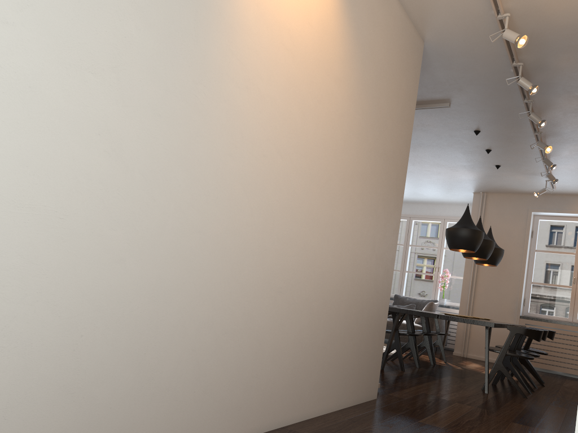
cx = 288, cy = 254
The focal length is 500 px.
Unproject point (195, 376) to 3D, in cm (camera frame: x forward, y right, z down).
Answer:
(202, -38, 50)

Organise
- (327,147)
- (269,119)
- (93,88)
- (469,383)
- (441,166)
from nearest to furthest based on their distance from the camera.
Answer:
(93,88) < (269,119) < (327,147) < (469,383) < (441,166)

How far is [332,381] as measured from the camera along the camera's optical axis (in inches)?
121

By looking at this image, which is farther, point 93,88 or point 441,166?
point 441,166

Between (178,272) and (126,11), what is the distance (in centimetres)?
90

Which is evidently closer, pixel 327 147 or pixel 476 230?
pixel 327 147

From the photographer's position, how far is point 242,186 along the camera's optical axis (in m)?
2.17

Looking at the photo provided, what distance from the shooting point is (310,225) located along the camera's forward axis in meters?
2.69

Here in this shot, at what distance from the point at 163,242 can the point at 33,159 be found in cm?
54

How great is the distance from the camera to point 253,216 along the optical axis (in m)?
2.25

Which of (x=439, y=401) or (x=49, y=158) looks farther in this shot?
(x=439, y=401)

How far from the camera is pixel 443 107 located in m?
5.06

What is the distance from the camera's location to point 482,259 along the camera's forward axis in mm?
6248

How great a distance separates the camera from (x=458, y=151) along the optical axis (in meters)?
6.48

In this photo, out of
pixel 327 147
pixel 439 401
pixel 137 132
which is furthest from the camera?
pixel 439 401

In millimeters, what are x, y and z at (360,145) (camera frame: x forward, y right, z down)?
(3128, 451, -679)

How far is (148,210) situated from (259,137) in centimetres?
72

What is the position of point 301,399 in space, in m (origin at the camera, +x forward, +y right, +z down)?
(2.78, 0.07, 0.81)

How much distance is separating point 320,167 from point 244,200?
691 mm

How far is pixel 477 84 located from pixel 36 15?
160 inches

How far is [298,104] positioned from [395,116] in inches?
51.8

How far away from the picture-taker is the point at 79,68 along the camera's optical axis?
4.82 ft

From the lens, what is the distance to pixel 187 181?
188 centimetres
